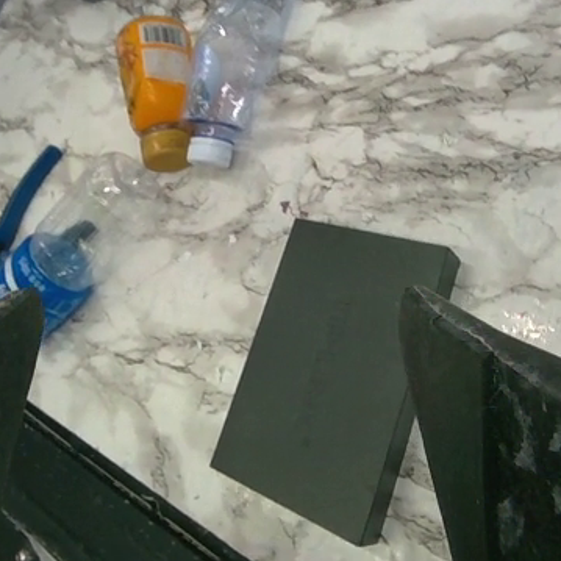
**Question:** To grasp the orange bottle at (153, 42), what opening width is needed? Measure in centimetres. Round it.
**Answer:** 5 centimetres

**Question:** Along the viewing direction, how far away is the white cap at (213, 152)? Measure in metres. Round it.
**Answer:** 0.44 metres

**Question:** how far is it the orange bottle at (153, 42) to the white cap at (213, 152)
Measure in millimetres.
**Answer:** 105 millimetres

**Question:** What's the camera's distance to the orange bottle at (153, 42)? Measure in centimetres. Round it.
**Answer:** 47 centimetres

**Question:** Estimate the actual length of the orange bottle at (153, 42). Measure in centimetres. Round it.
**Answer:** 12 centimetres

